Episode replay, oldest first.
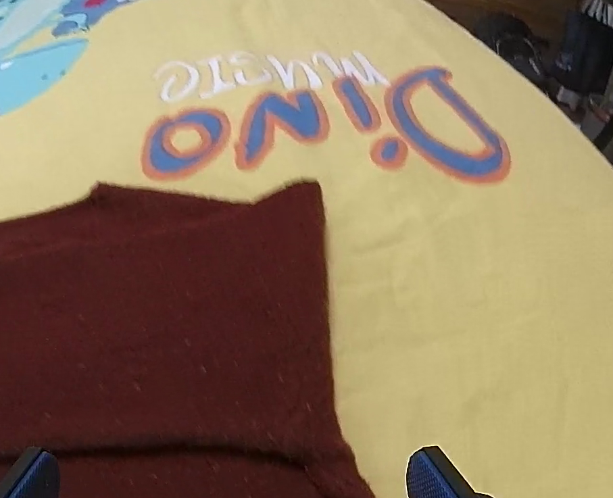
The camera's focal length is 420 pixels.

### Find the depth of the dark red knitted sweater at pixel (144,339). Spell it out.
two hundred twenty-eight millimetres

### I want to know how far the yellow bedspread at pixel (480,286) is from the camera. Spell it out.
two hundred seventy-five millimetres

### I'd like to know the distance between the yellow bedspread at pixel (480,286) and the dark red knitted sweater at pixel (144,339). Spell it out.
two hundred twenty-five millimetres

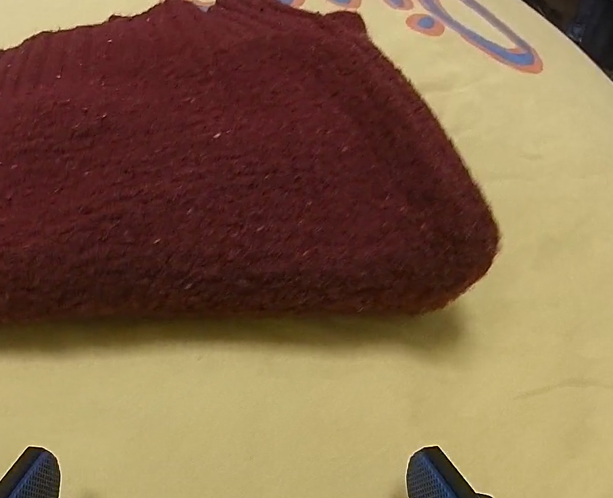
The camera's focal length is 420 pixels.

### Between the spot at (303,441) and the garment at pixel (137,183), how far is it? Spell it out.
one hundred ten millimetres

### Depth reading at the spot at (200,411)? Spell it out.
one hundred thirty millimetres

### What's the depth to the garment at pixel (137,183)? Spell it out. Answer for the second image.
one hundred forty-six millimetres

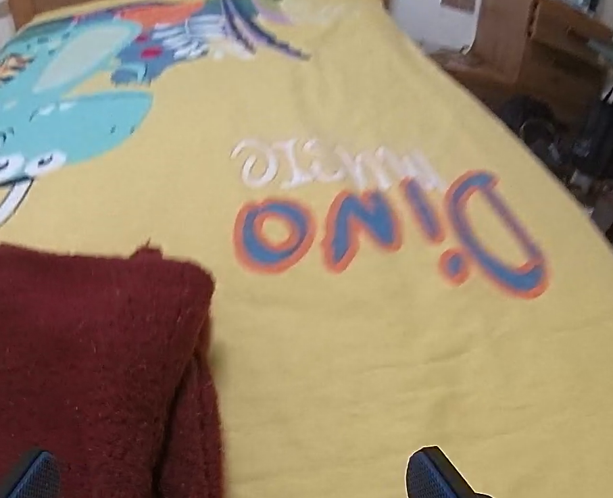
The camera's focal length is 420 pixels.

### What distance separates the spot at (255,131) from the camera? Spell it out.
five hundred ninety-nine millimetres

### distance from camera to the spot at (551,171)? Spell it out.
one thousand four hundred twenty-six millimetres

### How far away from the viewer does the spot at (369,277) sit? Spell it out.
three hundred eighty-two millimetres

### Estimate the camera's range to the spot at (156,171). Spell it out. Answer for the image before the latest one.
one hundred forty-nine millimetres

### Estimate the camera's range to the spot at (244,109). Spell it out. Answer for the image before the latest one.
one hundred seventy-three millimetres

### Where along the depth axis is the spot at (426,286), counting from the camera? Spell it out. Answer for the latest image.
three hundred eighty-one millimetres

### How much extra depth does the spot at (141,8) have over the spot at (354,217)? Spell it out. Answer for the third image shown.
seven hundred forty-two millimetres

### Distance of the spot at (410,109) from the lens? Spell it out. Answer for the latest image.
seven hundred forty-six millimetres

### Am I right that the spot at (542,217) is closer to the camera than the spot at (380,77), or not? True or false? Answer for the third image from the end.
true

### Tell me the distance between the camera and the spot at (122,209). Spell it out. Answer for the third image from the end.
two hundred ninety-six millimetres

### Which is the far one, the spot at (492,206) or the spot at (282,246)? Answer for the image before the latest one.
the spot at (492,206)

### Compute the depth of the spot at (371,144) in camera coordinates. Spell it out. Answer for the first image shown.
three hundred sixty-eight millimetres

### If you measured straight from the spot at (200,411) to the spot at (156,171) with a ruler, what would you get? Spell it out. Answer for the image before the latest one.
eighty-nine millimetres

